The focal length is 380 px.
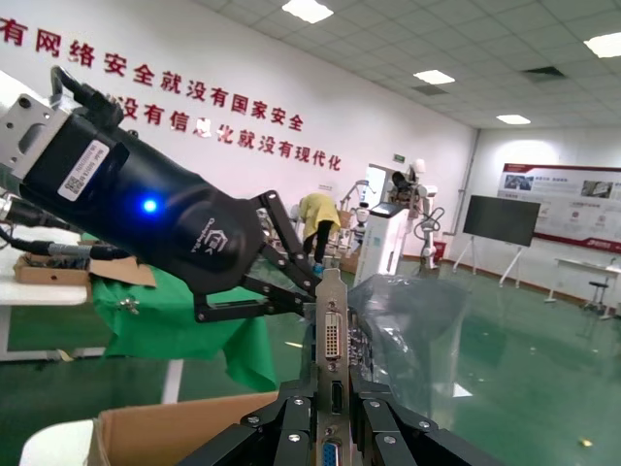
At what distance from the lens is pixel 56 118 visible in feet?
0.569

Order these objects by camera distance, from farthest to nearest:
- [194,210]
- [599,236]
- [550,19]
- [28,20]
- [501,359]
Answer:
[599,236], [28,20], [550,19], [501,359], [194,210]

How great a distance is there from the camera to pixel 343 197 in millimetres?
7626

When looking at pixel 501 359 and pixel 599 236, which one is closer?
pixel 501 359

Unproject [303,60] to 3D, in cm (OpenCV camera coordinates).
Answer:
(-16.8, -312.9, 677.6)

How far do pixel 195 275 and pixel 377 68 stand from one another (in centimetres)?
735.4

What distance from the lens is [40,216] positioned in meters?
1.278

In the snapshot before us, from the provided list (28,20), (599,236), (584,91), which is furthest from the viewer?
(599,236)

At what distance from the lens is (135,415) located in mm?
455

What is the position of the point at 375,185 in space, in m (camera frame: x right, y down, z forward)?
(1.314, -1.030, 7.900)

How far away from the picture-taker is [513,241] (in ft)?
23.788

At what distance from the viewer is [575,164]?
7.293 m

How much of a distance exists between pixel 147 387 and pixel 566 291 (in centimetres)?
741.4

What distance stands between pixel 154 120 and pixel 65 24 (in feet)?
5.376

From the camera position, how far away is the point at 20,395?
1.770 meters

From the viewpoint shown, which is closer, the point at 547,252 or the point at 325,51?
the point at 325,51

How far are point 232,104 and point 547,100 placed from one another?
5.518 metres

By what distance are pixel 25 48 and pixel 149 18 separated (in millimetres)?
1693

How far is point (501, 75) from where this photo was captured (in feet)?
20.158

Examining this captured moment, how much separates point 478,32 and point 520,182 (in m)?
3.833

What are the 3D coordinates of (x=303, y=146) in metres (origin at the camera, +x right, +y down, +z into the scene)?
(-0.173, -1.654, 7.039)

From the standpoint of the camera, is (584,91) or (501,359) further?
(584,91)

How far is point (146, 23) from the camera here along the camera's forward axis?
18.410 feet
